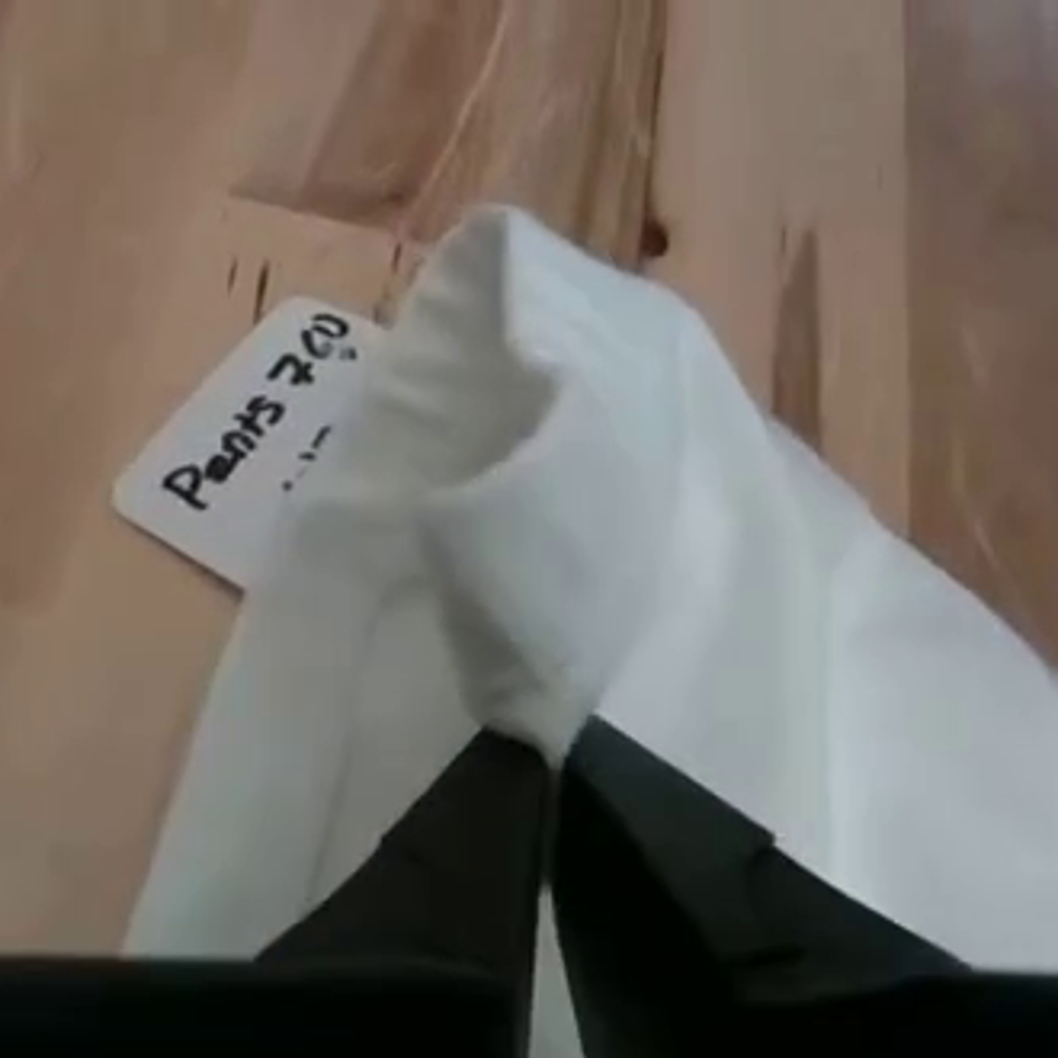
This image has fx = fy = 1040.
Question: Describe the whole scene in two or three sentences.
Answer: A white piece of fabric, gathered into an open fold at the top, lies on a wooden surface with visible grain. Black gripper fingers reach in from the bottom and pinch the fabric. A white card with black handwriting sits partly under the fabric on the left.

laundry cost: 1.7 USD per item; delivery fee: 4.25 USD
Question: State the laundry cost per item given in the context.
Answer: The laundry cost is 1.7 USD per item.

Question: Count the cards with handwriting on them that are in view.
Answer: One card

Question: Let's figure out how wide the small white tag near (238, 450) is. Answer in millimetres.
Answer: 22 mm.

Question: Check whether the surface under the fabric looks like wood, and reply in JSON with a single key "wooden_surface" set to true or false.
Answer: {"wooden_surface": true}

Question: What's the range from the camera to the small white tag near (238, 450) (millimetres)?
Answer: 166 mm.

